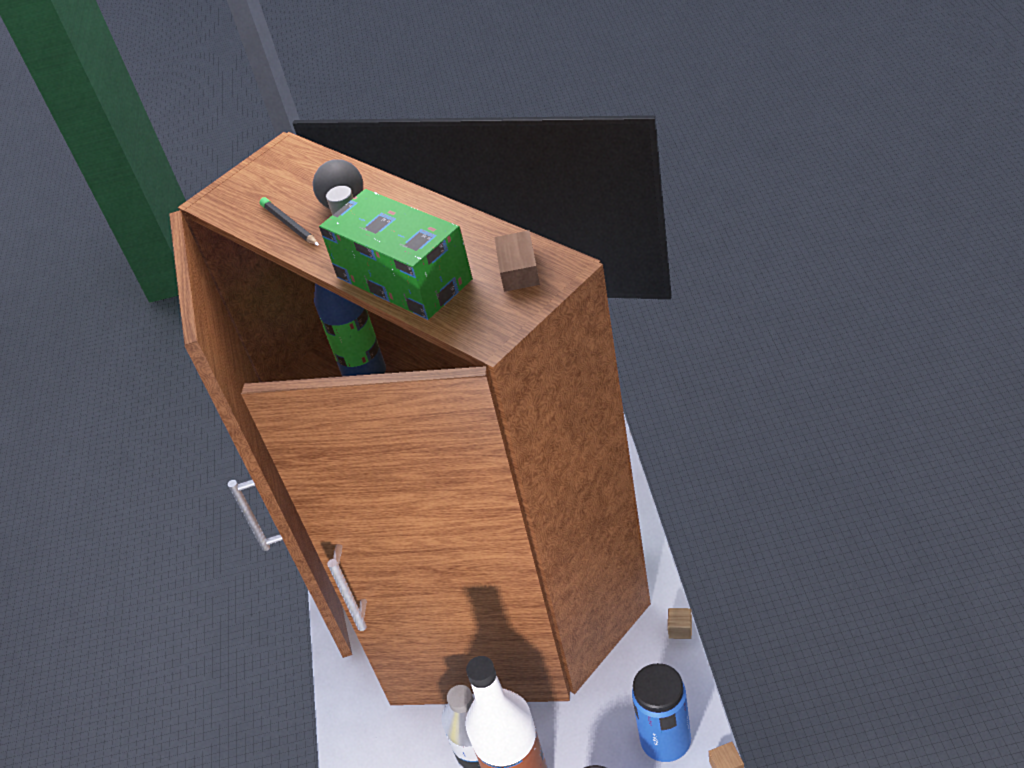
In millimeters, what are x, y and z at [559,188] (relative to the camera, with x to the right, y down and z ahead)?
(71, -294, 1765)

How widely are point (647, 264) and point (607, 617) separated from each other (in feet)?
1.911

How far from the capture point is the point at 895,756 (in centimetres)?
223.3

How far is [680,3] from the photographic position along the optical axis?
429.9 centimetres

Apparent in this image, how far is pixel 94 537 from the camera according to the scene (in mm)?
2955

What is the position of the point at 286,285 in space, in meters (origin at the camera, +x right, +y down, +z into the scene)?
(-0.299, -0.131, 1.555)

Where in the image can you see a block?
[516,261]

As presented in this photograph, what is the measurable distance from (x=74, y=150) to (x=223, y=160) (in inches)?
36.12

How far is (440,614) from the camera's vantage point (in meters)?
1.414

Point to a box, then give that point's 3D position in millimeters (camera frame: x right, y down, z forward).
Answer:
(397, 253), at (-112, -127, 1144)

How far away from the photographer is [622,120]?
1652 mm

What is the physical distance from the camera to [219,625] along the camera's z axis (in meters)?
2.704

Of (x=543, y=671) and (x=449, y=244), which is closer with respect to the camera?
(x=449, y=244)

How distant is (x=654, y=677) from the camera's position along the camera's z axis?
1398 mm

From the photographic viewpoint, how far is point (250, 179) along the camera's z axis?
140.5 cm

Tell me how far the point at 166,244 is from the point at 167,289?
0.555 ft

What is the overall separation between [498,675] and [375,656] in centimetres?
16.0

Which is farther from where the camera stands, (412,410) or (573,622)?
(573,622)

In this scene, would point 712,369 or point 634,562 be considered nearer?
point 634,562
